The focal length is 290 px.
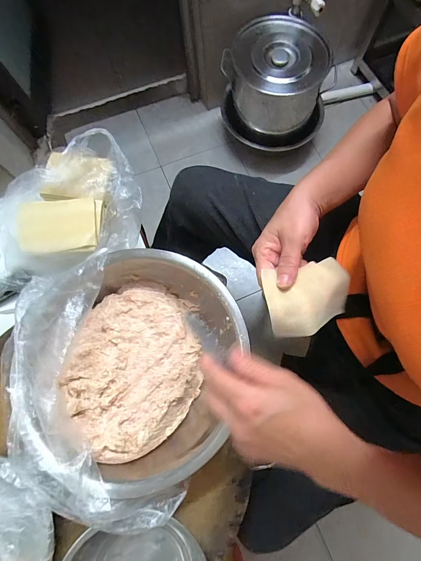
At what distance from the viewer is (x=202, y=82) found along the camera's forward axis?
134.1 centimetres

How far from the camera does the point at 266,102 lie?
0.925 metres

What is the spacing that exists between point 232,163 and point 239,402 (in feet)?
3.829

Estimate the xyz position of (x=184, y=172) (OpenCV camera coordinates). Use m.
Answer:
(-0.046, -0.199, 0.534)

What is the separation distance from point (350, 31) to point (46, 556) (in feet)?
5.832

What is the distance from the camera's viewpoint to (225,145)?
121.4cm

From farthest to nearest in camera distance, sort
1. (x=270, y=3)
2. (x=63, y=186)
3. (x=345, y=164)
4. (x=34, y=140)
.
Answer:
(x=34, y=140) → (x=270, y=3) → (x=63, y=186) → (x=345, y=164)

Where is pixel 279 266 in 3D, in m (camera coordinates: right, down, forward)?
(0.075, -0.015, 0.302)

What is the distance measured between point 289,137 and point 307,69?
9.27 inches

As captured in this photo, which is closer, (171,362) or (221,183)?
(171,362)

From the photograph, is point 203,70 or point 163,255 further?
point 203,70

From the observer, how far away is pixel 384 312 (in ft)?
0.832

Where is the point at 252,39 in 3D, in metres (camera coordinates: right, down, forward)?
(0.142, -0.796, 0.924)

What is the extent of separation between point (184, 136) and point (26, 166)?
657 millimetres

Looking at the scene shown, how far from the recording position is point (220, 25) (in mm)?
989

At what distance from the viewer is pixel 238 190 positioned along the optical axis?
0.507 m

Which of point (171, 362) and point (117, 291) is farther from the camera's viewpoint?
point (117, 291)

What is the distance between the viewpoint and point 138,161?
117.9 cm

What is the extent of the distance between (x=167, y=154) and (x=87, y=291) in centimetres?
99.8

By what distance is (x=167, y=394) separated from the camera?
362mm

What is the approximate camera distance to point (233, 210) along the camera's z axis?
50.7cm

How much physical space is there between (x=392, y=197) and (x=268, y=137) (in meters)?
0.947

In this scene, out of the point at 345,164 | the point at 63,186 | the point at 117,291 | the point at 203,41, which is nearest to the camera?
the point at 345,164
